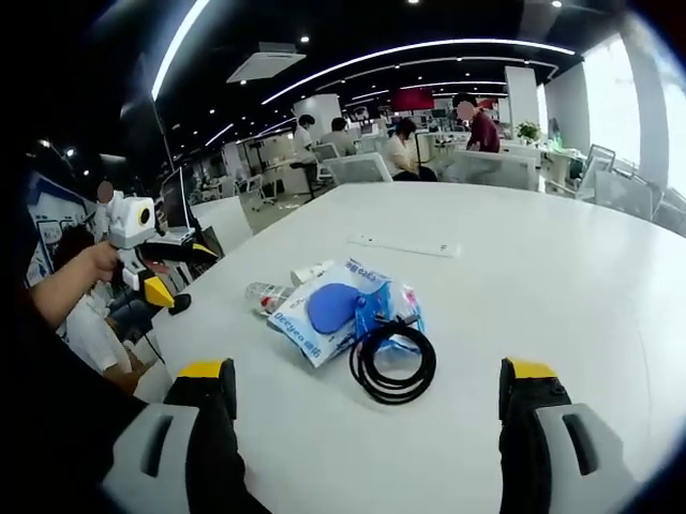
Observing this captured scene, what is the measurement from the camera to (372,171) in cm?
113.9

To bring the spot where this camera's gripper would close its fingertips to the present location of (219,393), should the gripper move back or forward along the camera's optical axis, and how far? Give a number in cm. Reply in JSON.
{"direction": "back", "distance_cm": 6.1}

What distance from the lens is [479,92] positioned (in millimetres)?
3853

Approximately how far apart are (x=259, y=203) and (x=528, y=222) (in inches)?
193.57

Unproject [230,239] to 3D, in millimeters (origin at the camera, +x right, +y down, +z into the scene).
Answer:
(-1308, -225, 1983)

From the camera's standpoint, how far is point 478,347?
29.5 centimetres

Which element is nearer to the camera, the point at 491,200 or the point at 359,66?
the point at 491,200

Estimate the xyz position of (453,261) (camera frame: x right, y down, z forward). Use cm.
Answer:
(20.5, 0.0, 48.2)

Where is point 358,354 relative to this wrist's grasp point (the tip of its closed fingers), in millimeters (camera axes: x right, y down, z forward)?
(-17, 81, 185)

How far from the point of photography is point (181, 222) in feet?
2.243

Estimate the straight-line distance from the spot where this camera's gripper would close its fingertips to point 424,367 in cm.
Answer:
18.4

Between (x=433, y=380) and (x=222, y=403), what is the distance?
28.0cm

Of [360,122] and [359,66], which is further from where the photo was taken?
[359,66]

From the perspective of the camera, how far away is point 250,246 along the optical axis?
0.787m

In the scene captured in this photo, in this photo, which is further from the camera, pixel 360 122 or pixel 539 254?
pixel 360 122

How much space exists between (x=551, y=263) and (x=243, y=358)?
68.4 cm

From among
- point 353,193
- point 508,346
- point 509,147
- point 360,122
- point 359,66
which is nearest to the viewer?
point 508,346

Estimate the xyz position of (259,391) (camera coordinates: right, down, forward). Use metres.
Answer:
(-0.164, 0.207, 0.293)

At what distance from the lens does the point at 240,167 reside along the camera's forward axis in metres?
4.849

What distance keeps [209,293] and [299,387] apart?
1.485 ft

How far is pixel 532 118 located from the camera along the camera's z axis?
3162mm

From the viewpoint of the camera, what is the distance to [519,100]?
10.407ft

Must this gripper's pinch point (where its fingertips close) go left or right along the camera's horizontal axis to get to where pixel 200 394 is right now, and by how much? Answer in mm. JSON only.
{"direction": "left", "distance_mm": 75}

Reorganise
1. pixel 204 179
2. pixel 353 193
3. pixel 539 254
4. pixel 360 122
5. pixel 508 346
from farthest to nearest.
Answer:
pixel 204 179, pixel 360 122, pixel 353 193, pixel 539 254, pixel 508 346

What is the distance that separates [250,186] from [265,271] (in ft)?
15.513

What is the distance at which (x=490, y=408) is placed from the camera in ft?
0.697

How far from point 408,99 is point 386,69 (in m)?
2.644
